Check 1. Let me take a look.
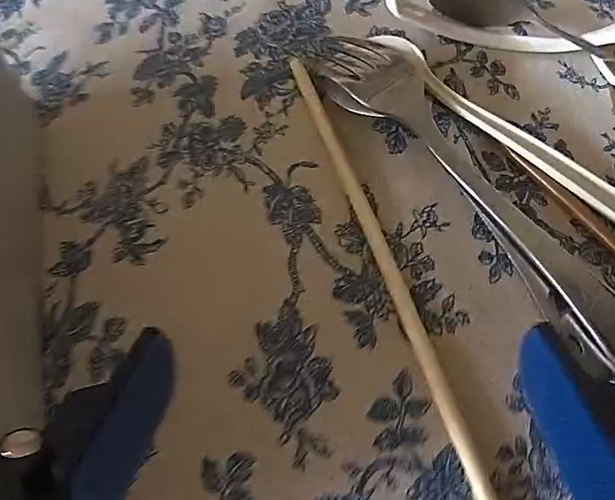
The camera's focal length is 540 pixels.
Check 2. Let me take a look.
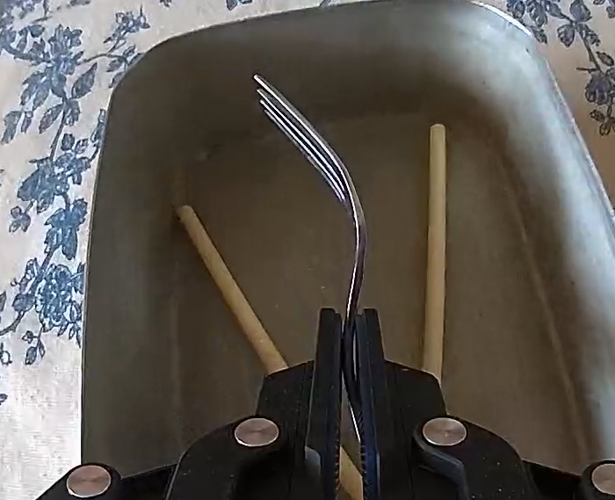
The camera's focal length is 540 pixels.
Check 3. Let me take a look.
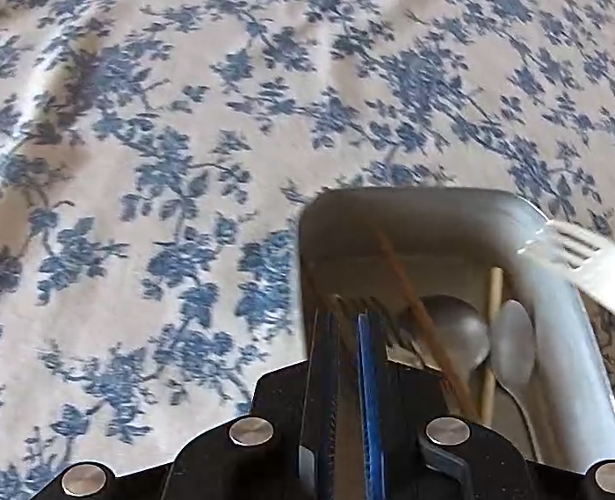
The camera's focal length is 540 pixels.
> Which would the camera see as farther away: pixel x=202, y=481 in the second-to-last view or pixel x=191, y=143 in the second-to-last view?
Pixel x=191, y=143 in the second-to-last view
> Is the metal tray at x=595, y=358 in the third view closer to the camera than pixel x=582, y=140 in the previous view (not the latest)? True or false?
False
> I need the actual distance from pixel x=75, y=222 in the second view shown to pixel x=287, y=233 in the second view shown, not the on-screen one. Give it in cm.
8.2 centimetres
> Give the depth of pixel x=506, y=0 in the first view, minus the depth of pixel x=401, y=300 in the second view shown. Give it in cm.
5.4 centimetres
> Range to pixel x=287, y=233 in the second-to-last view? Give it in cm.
17.6 centimetres
